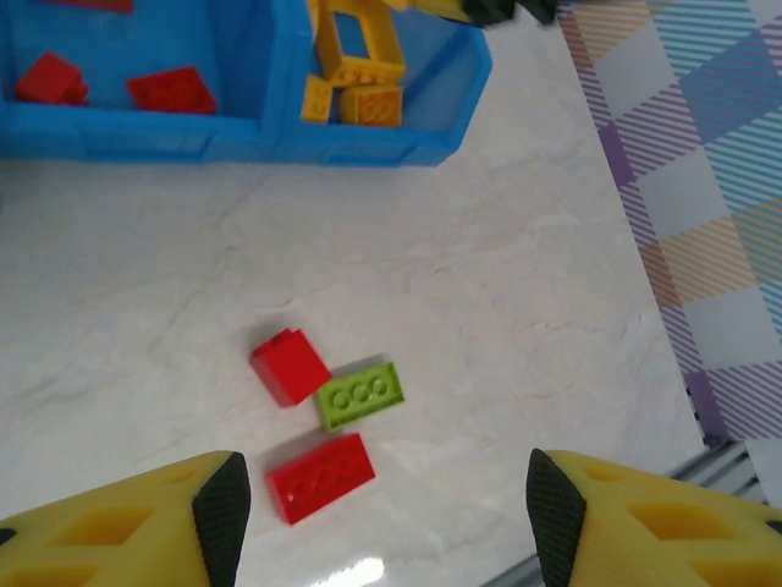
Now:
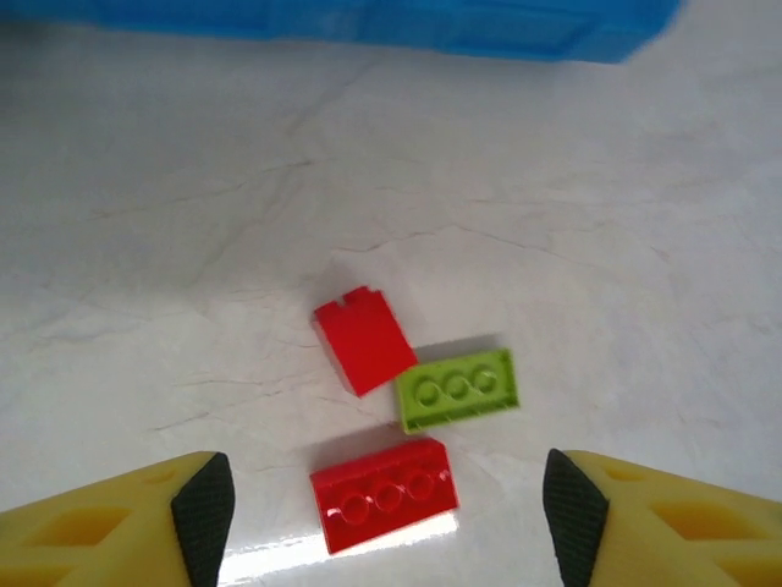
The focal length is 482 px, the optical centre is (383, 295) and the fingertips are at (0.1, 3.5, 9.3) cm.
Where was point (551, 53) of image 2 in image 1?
[393, 162]
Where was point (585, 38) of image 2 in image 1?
[412, 153]
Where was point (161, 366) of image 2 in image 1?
[138, 410]
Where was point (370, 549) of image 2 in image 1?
[316, 518]
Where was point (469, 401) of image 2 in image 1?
[370, 402]
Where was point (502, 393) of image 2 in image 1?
[392, 393]
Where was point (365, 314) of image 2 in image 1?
[290, 348]
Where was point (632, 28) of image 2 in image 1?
[439, 148]
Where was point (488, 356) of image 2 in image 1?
[378, 369]
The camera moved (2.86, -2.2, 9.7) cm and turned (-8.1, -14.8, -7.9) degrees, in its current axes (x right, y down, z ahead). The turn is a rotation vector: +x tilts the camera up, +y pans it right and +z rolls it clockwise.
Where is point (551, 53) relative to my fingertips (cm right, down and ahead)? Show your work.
Same point in image 1: (393, 162)
Lens distortion: small, but the parallax is too slight for a reliable depth
Depth by eye ≈ 25.3 cm
Right of the camera ≈ 8.9 cm
Down from the camera ≈ -12.9 cm
Offset = (right, down, depth) - fingertips = (8.9, -12.9, 25.3) - (0.1, 3.5, 9.3) = (8.8, -16.4, 16.0) cm
If I closed now, would that point be between the fingertips? no
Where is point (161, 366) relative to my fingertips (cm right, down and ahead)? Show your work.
Same point in image 1: (138, 410)
Lens distortion: small
With the camera's turn undone = (138, 410) rotated by (8.1, 14.8, 7.9) degrees = (275, 310)
Disparity in x = 275 - 161 = 114 px
Pixels from centre = 275 - 383 = -108 px
Depth = (focal length × move right - pixels from centre × move ahead) / disparity = (482 × 2.86 - (-108) × 9.7) / 114 = (1378.52 - (-1047.6)) / 114 = 2426.12 / 114 = 21.3 cm
Right of the camera = (x - centre x) × depth / focal length = (161 - 383) × 21.3 / 482 = -9.8 cm
Down from the camera = (y - centre y) × depth / focal length = (366 - 295) × 21.3 / 482 = 3.1 cm
Offset = (right, down, depth) - fingertips = (-9.8, 3.1, 21.3) - (0.1, 3.5, 9.3) = (-9.9, -0.4, 12.0) cm
If I closed now, would that point be between the fingertips? no
